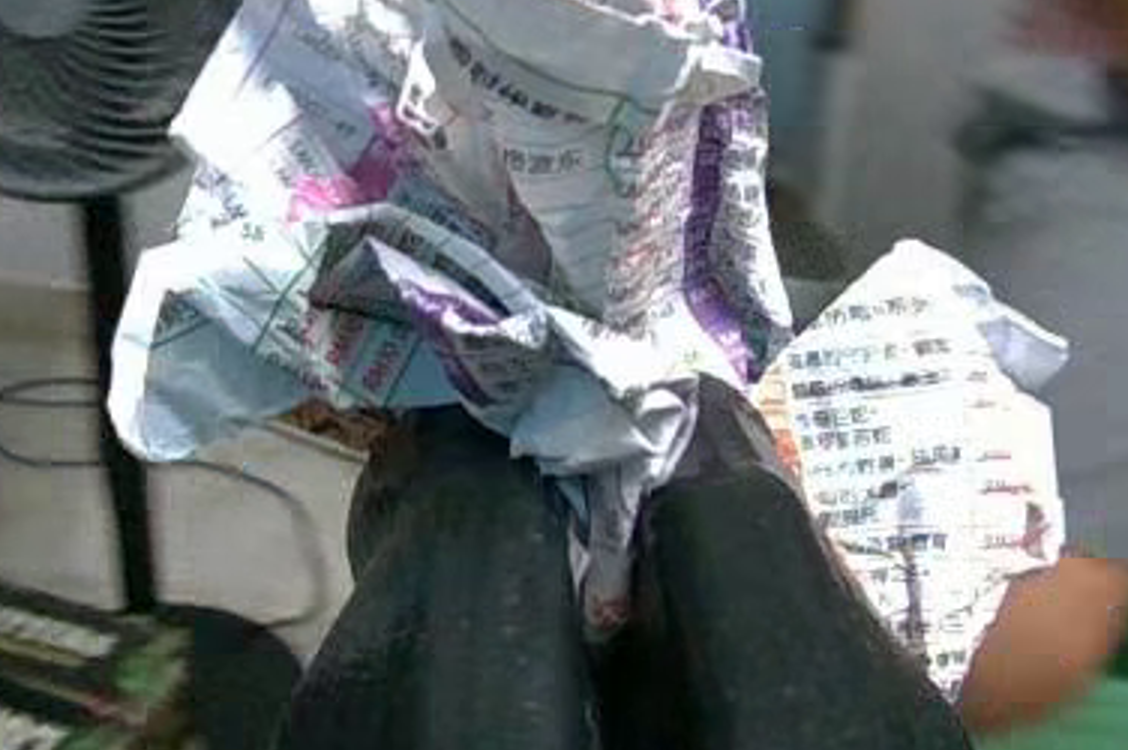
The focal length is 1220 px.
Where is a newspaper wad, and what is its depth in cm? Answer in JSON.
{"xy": [898, 409], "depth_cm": 11.0}
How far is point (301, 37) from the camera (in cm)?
8.8
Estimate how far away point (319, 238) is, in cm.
8.0
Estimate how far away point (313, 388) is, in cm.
8.2
